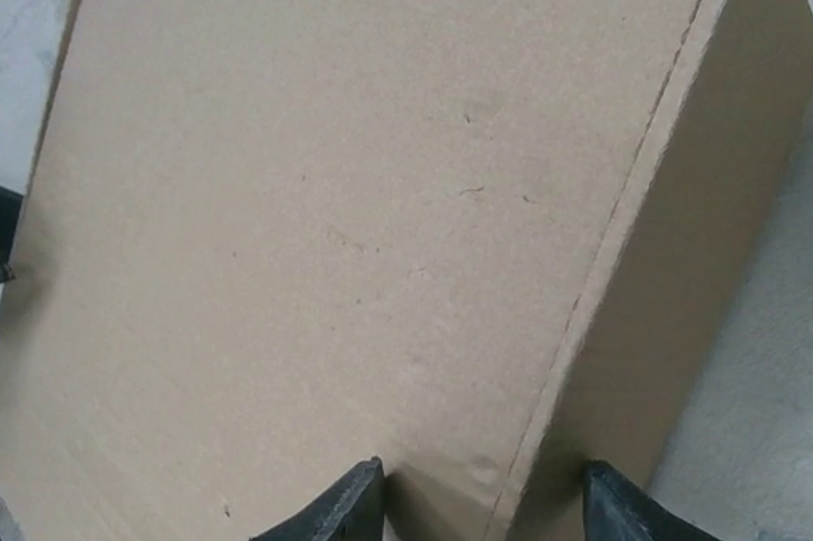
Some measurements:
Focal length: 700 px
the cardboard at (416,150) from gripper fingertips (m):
0.070
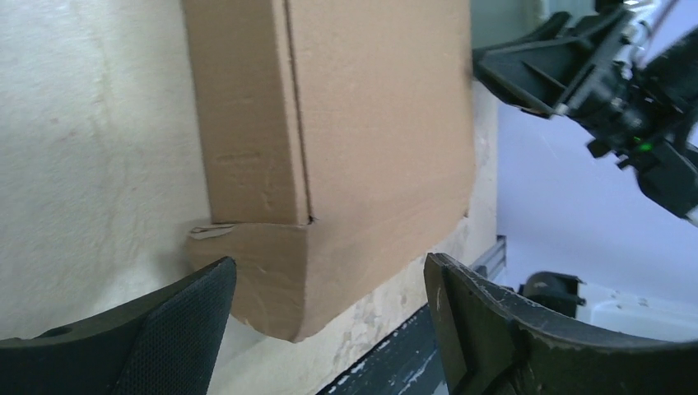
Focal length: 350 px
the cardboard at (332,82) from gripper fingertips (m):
0.078
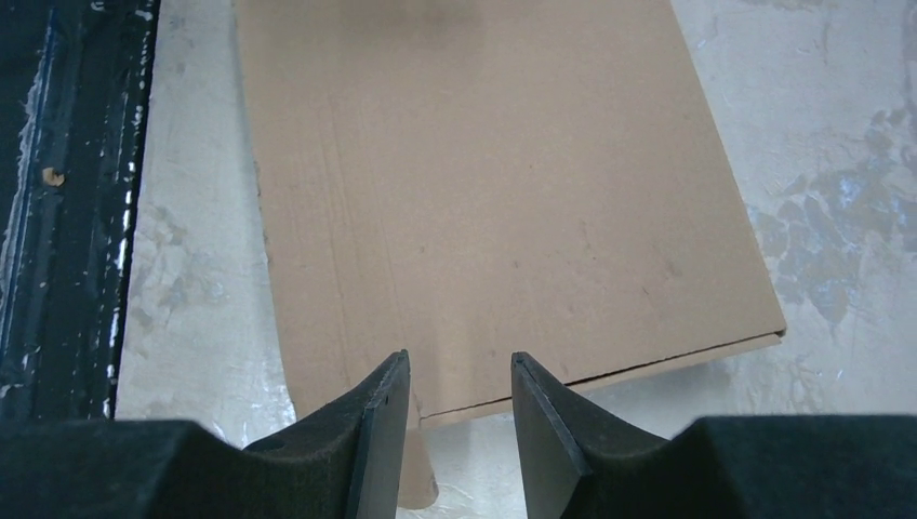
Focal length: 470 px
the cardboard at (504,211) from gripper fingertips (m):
0.102
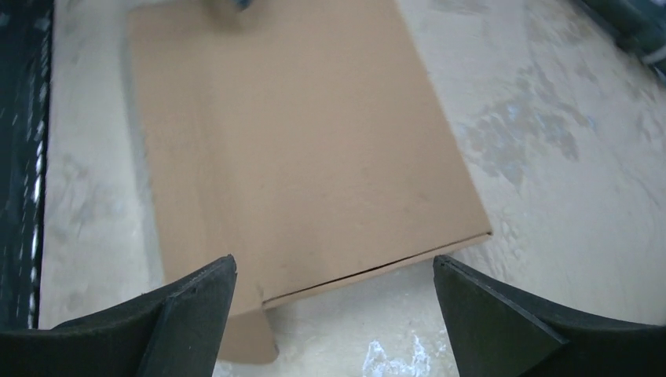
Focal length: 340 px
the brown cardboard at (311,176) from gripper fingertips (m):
0.114
